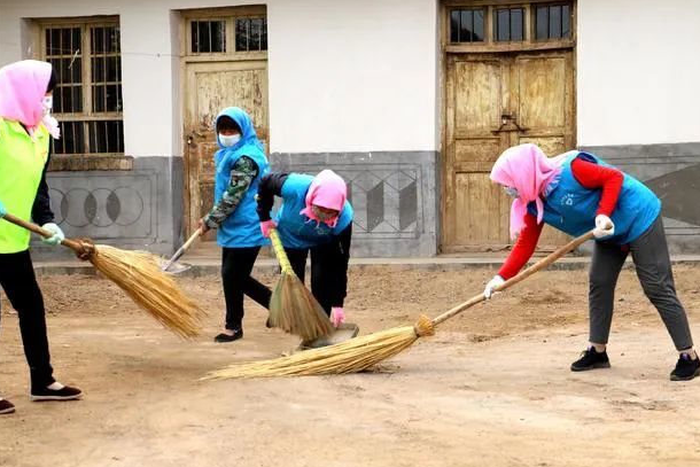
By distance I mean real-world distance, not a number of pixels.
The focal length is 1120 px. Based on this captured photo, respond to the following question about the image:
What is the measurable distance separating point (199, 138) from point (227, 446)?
26.6 feet

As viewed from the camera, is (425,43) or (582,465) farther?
(425,43)

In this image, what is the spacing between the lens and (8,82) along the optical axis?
517cm

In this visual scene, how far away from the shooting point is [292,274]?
6432mm

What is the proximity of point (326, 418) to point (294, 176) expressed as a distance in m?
2.19

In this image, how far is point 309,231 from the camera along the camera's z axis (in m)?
6.69

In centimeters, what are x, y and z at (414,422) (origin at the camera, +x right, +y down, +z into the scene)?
(28, 82, 491)

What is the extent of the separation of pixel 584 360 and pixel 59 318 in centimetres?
510

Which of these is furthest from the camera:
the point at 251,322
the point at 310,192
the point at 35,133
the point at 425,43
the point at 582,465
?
the point at 425,43

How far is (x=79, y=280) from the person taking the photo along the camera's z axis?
37.1 ft

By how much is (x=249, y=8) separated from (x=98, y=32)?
5.89ft

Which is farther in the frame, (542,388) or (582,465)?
(542,388)

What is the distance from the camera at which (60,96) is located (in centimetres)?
1268

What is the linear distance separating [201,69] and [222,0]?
80 centimetres

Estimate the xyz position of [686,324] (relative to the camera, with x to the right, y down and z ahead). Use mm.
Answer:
(1782, 480, 5940)

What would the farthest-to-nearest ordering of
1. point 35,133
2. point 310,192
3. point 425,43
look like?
point 425,43, point 310,192, point 35,133

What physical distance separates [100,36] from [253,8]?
1.81 meters

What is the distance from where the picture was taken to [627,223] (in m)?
5.87

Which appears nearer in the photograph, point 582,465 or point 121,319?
point 582,465

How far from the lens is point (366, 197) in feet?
38.1

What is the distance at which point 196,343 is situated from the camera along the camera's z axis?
7706 millimetres

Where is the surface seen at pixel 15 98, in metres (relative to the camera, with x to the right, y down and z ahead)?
(-1.53, -0.62, 5.16)

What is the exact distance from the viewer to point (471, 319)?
30.2 feet
